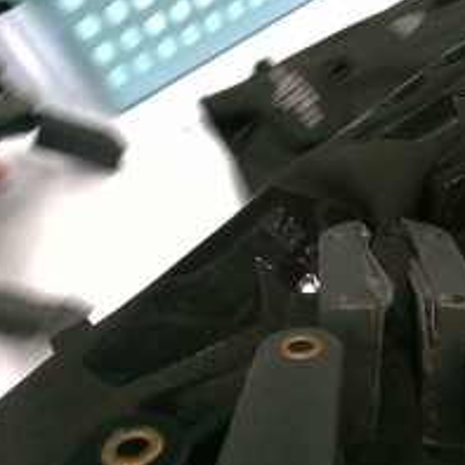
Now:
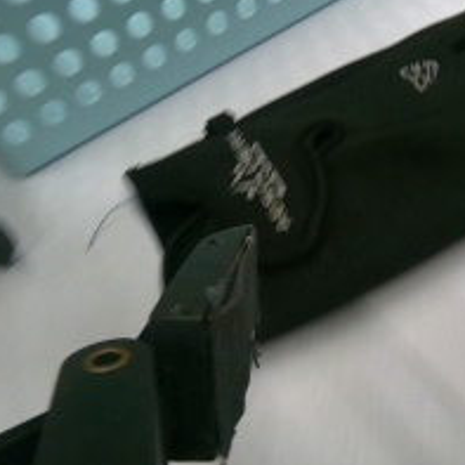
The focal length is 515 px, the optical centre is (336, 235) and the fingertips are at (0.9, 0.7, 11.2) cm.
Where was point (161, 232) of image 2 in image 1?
[227, 138]
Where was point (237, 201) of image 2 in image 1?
[278, 112]
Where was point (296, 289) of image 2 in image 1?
[323, 160]
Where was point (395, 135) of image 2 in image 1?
[391, 61]
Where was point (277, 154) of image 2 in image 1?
[309, 78]
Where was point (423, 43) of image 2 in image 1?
[415, 2]
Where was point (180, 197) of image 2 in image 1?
[239, 112]
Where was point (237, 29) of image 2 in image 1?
[269, 4]
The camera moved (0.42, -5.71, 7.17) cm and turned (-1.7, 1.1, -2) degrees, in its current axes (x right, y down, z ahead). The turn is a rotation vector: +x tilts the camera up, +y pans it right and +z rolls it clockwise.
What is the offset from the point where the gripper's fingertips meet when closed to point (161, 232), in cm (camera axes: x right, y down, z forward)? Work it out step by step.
Same point in image 1: (227, 138)
Lens distortion: small
With the camera's turn undone = (227, 138) rotated by (1.7, -1.1, 2) degrees = (220, 118)
Parallax in y = 118 - 232 = -114 px
Pixels from centre = 118 - 235 = -117 px
Depth = (focal length * move down - pixels from centre * move ahead) / parallax = (515 * (-5.71) - (-117) * 7.17) / (-114) = (-2940.65 - (-838.89)) / (-114) = -2101.76 / (-114) = 18.4 cm
Right of the camera = (x - centre x) * depth / focal length = (161 - 336) * 18.4 / 515 = -6.3 cm
Down from the camera = (y - centre y) * depth / focal length = (232 - 235) * 18.4 / 515 = -0.1 cm
From the fingertips = (right, down, depth) - fingertips = (-6.3, -0.1, 18.4) - (0.9, 0.7, 11.2) = (-7.2, -0.8, 7.2) cm
If I closed now, would that point be between the fingertips? no
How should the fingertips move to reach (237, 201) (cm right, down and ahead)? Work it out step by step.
Same point in image 1: (278, 112)
Lens distortion: small
With the camera's turn undone = (278, 112) rotated by (1.7, -1.1, 2) degrees = (272, 93)
Parallax in y = 93 - 201 = -108 px
Pixels from centre = 93 - 235 = -142 px
Depth = (focal length * move down - pixels from centre * move ahead) / parallax = (515 * (-5.71) - (-142) * 7.17) / (-108) = (-2940.65 - (-1018.14)) / (-108) = -1922.51 / (-108) = 17.8 cm
Right of the camera = (x - centre x) * depth / focal length = (237 - 336) * 17.8 / 515 = -3.4 cm
Down from the camera = (y - centre y) * depth / focal length = (201 - 235) * 17.8 / 515 = -1.2 cm
From the fingertips = (right, down, depth) - fingertips = (-3.4, -1.2, 17.8) - (0.9, 0.7, 11.2) = (-4.3, -1.9, 6.6) cm
If I closed now, would that point be between the fingertips? no
